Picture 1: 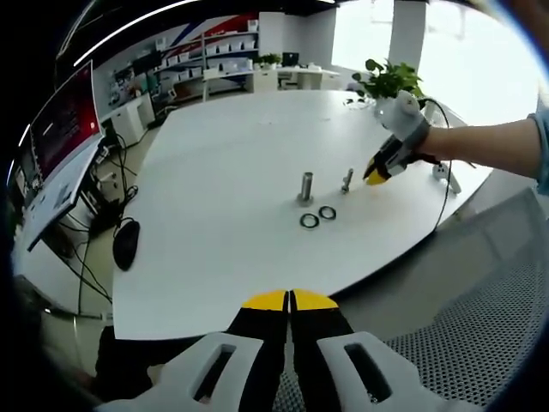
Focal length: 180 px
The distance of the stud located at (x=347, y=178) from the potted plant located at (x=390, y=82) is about 75.9cm.
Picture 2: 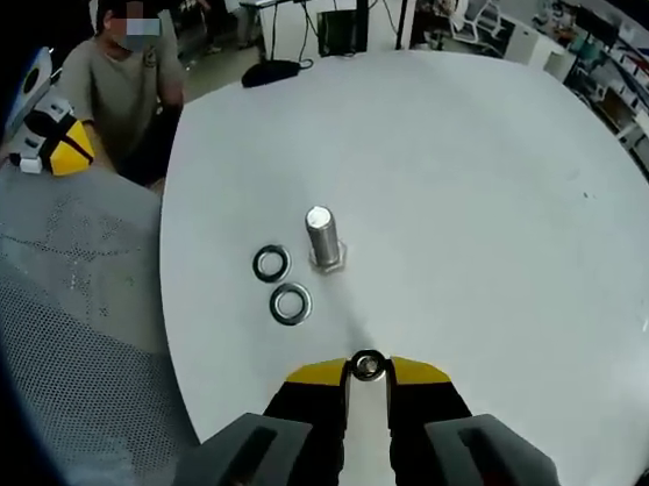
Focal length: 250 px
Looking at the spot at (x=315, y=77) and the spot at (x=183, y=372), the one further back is the spot at (x=315, y=77).
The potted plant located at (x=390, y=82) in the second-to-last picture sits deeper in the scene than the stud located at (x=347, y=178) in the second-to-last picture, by 28.1cm.
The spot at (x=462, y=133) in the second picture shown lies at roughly 27.6cm from the camera.
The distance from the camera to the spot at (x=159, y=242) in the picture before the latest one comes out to 28.3cm.
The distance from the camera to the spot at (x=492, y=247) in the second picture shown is 20.0cm.
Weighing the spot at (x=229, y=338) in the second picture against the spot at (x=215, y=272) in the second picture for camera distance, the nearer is the spot at (x=229, y=338) in the second picture.
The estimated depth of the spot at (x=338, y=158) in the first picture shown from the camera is 47.2cm.
